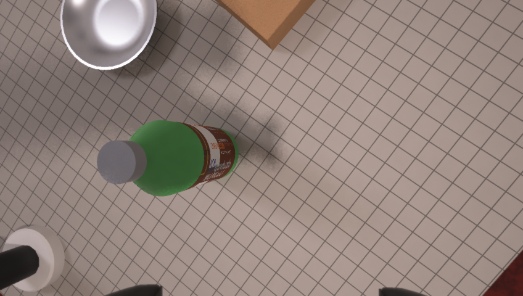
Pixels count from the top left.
**Question:** Tell me whether the bowl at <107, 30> is left or right of the end effector.
**Answer:** left

**Question:** Tell me whether the bottle is left or right of the end effector.
**Answer:** left

**Question:** Tell me whether the point at <205, 226> is left or right of the end effector.
**Answer:** left

**Question:** Tell me whether the point at <84, 129> is left or right of the end effector.
**Answer:** left

